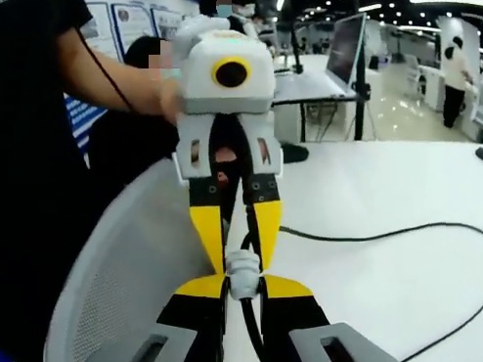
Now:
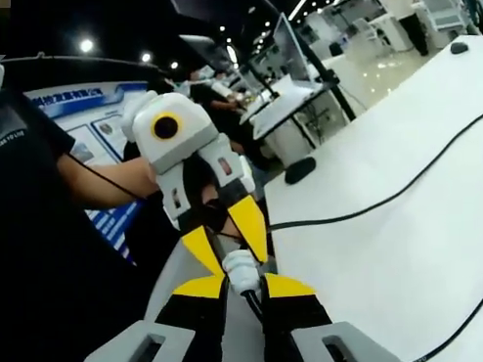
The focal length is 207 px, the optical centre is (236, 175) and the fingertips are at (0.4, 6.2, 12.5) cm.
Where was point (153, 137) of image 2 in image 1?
[210, 76]
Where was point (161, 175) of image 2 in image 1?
[186, 115]
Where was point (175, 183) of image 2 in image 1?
[199, 134]
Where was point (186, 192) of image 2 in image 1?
[209, 153]
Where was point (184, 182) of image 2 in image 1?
[210, 139]
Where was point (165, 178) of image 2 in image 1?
[189, 121]
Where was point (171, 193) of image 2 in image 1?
[191, 143]
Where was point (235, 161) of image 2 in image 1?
[274, 151]
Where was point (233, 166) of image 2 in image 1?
[271, 156]
